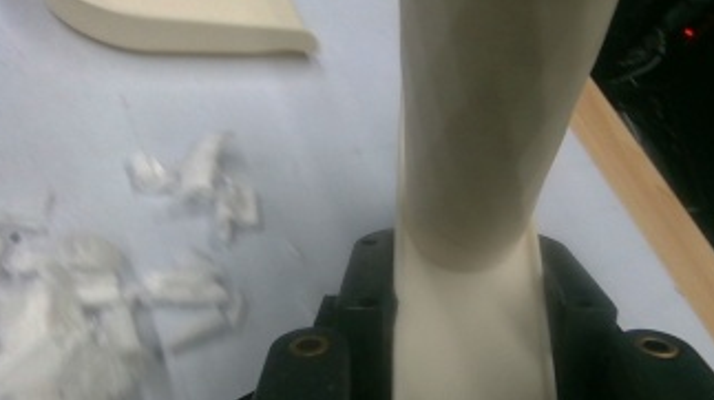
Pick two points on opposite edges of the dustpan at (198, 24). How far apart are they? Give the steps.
Real size: about 9.3 cm
Endpoints: (69, 24), (303, 24)
Apparent size = 303 - 69 = 234 px
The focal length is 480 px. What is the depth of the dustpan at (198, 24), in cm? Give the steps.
Depth = focal length * real size / apparent size = 480 * 9.3 / 234 = 19.1 cm
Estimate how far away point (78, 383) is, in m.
0.13
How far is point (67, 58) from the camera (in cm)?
16.9
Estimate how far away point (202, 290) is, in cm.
15.2
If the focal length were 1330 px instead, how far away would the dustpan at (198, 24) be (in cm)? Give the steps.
Depth = focal length * real size / apparent size = 1330 * 9.3 / 234 = 52.9 cm
